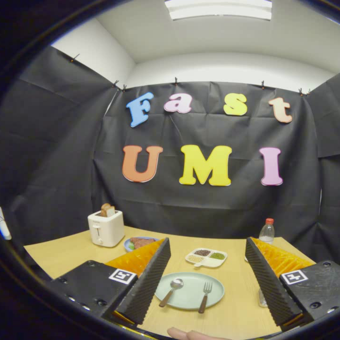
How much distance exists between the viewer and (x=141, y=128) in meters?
1.10

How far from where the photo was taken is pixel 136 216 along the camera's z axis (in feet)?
3.37

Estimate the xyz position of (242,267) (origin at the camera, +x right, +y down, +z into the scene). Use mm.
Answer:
(247, 443, 421)

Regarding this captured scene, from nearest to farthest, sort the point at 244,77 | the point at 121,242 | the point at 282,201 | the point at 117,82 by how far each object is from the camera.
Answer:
the point at 121,242 → the point at 282,201 → the point at 244,77 → the point at 117,82

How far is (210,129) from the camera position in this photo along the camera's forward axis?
1.01 metres

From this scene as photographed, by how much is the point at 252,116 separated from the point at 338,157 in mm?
729

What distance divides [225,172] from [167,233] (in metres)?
0.63

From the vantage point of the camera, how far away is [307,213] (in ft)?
2.20

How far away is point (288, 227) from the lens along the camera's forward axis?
0.72 meters

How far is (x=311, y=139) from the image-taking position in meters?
0.73

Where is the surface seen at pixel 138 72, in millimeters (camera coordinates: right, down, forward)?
(-450, -1199, 1311)

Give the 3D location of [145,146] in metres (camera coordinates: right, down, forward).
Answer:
(-0.184, -0.189, 1.077)

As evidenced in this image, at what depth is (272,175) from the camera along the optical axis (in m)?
0.85

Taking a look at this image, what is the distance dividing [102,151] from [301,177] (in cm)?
145.9

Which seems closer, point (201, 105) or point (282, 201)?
point (282, 201)

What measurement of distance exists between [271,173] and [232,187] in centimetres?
30.0

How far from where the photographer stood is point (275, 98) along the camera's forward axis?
90.7 cm

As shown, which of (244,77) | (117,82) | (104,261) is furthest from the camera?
(117,82)

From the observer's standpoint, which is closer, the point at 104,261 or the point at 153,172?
the point at 104,261

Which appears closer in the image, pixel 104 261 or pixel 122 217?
pixel 104 261

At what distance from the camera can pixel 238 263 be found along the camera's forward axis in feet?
1.53

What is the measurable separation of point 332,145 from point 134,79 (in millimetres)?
1881

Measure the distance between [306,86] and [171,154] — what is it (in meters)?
1.55
